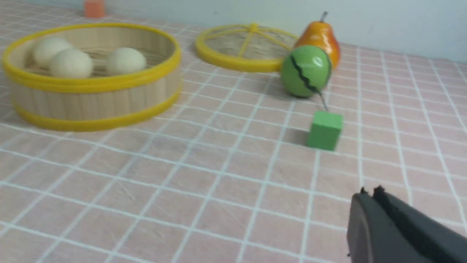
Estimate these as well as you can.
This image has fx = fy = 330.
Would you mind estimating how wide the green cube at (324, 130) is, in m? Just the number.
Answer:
0.035
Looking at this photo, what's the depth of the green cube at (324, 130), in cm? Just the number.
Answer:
38.3
